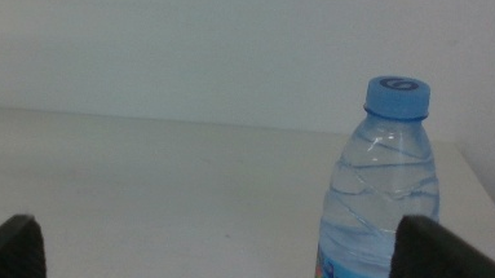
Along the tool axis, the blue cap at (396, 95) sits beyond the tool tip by 185 mm.
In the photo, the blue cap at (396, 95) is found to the right of the gripper.
